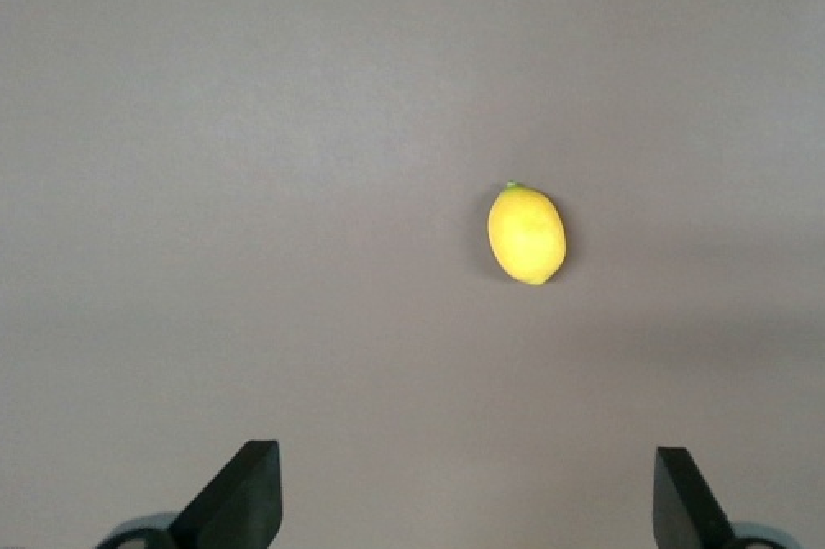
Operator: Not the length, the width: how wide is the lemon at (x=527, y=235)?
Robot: Probably around 78 mm.
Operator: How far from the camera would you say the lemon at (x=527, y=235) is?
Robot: Its depth is about 539 mm.
